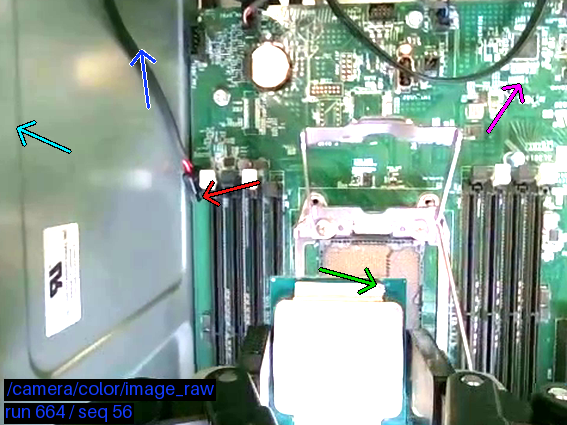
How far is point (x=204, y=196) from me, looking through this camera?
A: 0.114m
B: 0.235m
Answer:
B
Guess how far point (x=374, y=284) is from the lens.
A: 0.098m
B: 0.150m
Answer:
B
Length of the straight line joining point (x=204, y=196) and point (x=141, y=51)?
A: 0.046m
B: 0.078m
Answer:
B
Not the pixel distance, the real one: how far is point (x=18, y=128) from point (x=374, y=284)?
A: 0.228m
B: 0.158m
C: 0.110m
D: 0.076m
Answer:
C
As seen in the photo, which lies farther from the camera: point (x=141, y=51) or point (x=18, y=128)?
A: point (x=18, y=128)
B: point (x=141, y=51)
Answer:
B
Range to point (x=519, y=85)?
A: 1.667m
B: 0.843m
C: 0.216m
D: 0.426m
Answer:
C
